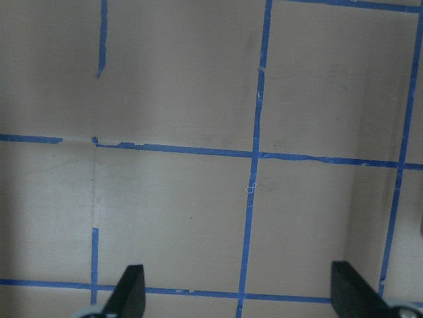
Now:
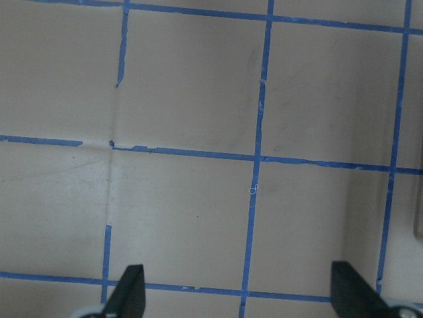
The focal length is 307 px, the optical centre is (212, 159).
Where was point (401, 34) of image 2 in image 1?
[417, 14]
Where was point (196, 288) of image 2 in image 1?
[191, 291]
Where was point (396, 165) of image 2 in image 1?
[405, 161]
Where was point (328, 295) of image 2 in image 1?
[328, 296]
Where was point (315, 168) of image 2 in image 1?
[318, 165]
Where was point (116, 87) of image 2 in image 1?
[97, 77]
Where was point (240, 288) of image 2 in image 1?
[237, 291]
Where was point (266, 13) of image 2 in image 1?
out of view
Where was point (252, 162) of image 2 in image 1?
[249, 159]
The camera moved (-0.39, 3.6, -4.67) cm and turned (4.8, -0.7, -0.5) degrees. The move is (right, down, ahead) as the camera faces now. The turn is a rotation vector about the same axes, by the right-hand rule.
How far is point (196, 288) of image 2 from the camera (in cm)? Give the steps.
In image 1: (191, 291)
Lens distortion: small
Corrected for the turn = (191, 291) rotated by (-4.8, 0.7, 0.5) degrees = (193, 322)
Shift in y = 322 - 288 = 34 px
Pixels from centre = 322 - 159 = 163 px
Depth = (focal length * move down - pixels from centre * move ahead) / shift = (307 * 3.6 - 163 * (-4.67)) / 34 = (1105.2 - (-761.21)) / 34 = 1866.41 / 34 = 54.9 cm
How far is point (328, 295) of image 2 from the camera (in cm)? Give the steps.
In image 1: (328, 296)
Lens distortion: small
Corrected for the turn = (328, 296) rotated by (-4.8, 0.7, 0.5) degrees = (336, 330)
Shift in y = 330 - 295 = 35 px
Pixels from centre = 330 - 159 = 171 px
Depth = (focal length * move down - pixels from centre * move ahead) / shift = (307 * 3.6 - 171 * (-4.67)) / 35 = (1105.2 - (-798.57)) / 35 = 1903.77 / 35 = 54.4 cm
